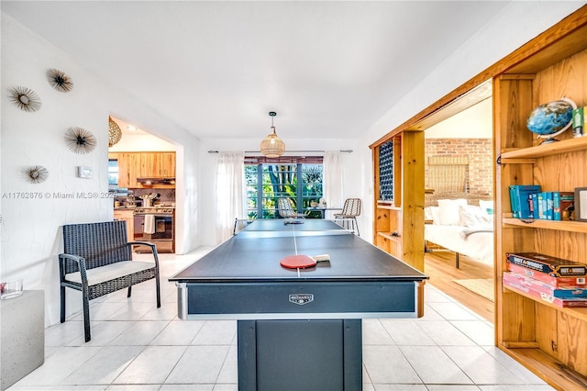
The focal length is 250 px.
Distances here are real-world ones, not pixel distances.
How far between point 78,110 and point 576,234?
4.19m

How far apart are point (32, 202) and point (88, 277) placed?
0.78m

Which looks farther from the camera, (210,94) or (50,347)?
(210,94)

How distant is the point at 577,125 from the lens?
1406 millimetres

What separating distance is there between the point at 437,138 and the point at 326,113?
2907 mm

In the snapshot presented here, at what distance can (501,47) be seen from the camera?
1.84 m

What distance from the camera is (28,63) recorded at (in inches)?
81.4

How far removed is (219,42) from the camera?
215 cm

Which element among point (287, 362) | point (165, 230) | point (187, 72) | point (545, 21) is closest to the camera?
point (287, 362)

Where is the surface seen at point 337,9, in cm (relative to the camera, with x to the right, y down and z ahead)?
(31, -133, 179)

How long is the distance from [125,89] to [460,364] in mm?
4355

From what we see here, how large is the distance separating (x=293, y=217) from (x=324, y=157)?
63.6 inches

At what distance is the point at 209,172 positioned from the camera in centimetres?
588

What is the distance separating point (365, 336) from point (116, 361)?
1.87 m

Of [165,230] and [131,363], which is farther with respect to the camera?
[165,230]

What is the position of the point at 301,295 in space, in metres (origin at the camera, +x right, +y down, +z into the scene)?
(0.03, 0.44, 1.11)

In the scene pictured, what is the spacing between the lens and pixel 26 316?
62.8 inches

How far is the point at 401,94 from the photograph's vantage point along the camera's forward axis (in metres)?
3.31

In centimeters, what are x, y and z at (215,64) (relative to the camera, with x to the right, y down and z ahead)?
(-79, -132, 251)

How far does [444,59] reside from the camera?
2.46 metres

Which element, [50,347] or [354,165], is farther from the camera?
[354,165]

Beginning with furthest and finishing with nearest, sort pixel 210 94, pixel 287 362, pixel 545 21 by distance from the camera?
pixel 210 94, pixel 545 21, pixel 287 362

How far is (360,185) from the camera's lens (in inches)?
228
